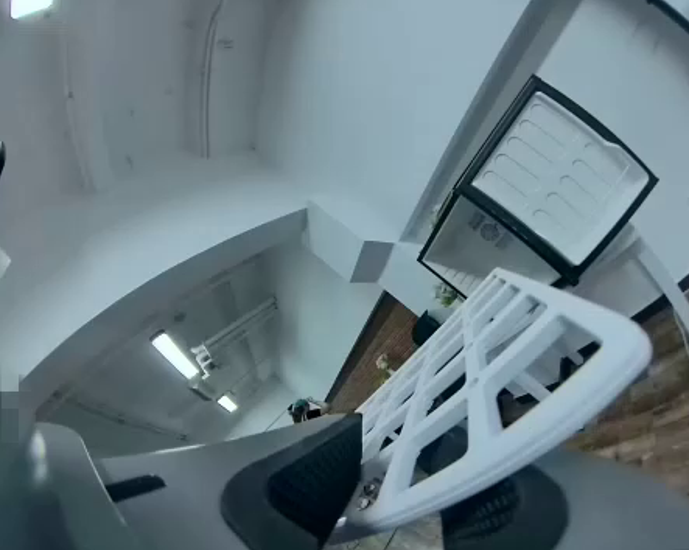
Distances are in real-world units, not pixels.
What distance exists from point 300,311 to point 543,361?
249.9cm

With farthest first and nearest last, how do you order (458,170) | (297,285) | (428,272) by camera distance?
(297,285)
(428,272)
(458,170)

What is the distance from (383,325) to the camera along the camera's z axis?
86.53 inches

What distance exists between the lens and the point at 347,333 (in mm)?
2376

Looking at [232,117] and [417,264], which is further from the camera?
[232,117]

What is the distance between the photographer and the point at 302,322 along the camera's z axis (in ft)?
9.65

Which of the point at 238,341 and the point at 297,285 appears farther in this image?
the point at 238,341

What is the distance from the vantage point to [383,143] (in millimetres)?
1197

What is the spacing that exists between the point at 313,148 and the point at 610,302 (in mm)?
1877

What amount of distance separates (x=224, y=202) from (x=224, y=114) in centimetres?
75.0

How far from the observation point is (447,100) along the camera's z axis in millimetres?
886

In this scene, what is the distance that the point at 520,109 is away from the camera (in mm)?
450

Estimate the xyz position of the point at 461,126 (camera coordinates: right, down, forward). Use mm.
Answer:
(493, -693, 904)

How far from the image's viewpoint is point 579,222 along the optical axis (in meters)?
0.43

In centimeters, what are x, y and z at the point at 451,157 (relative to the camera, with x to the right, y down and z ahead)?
(51.2, -60.7, 105.3)

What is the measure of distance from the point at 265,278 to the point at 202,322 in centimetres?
93.7

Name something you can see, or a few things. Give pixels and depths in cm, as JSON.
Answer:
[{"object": "fridge", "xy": [556, 193], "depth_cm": 45.4}]

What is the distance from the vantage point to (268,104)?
163.4 centimetres
